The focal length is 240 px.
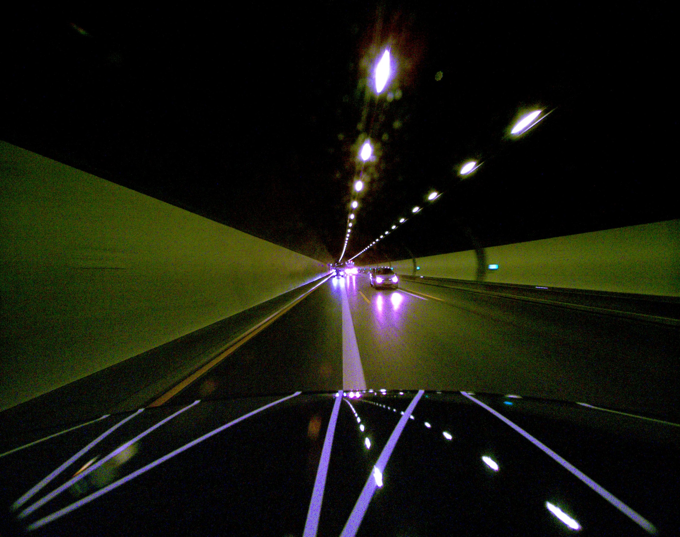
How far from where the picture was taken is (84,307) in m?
3.62

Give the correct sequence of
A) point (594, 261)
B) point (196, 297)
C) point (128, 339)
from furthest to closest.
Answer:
1. point (594, 261)
2. point (196, 297)
3. point (128, 339)

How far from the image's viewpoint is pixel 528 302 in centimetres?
947

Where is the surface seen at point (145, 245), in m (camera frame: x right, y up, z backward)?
(-3.94, 0.51, -4.81)

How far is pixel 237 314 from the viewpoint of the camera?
8.29 meters

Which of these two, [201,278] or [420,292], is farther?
[420,292]

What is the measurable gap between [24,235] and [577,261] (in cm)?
1964

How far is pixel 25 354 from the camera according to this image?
2.89 m

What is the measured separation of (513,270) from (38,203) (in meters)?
22.4

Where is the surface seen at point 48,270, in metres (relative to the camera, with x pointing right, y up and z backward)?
(-3.96, 0.00, -3.22)

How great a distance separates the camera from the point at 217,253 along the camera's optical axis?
298 inches

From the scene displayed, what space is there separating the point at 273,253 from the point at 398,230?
26758 mm

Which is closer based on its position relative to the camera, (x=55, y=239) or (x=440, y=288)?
(x=55, y=239)

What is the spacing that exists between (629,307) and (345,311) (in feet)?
25.9

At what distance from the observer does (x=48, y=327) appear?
3163 mm

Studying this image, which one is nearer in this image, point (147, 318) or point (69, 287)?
point (69, 287)

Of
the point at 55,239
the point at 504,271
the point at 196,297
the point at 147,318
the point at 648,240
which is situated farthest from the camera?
the point at 504,271

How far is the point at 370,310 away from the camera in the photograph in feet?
30.0

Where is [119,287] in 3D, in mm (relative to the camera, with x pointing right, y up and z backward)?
(-3927, -292, -4228)

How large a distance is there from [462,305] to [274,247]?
9850 mm

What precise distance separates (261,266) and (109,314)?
7782mm

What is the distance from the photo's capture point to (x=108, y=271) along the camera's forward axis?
402cm

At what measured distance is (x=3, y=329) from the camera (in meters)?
2.75
